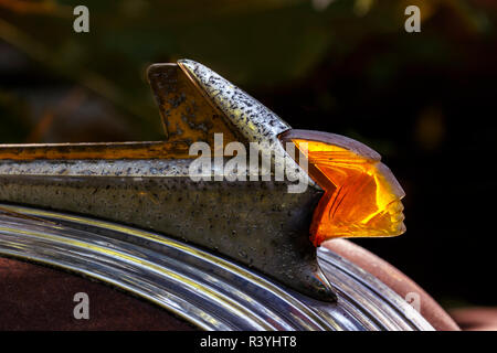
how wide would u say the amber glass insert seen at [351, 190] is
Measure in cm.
5
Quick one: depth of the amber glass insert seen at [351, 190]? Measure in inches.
17
